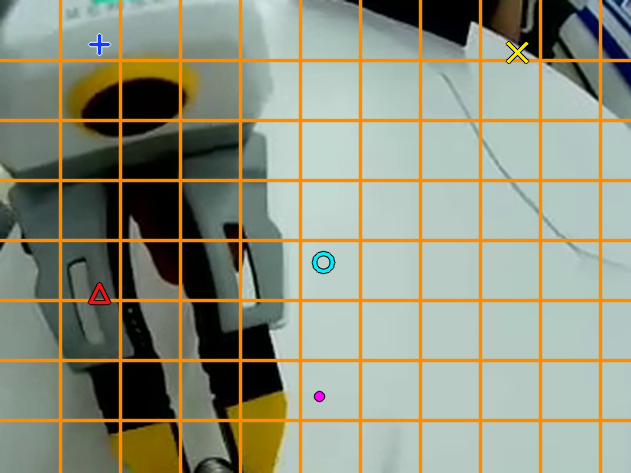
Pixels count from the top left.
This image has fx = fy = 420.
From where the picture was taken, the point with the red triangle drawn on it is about 111 millimetres away.
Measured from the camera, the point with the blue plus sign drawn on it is 63 millimetres away.
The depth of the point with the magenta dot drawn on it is 210 millimetres.
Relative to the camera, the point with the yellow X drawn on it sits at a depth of 564 millimetres.
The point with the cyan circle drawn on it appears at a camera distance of 253 millimetres.
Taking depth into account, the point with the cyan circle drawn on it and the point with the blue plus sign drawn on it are 202 millimetres apart.
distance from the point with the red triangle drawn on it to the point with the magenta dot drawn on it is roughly 138 millimetres
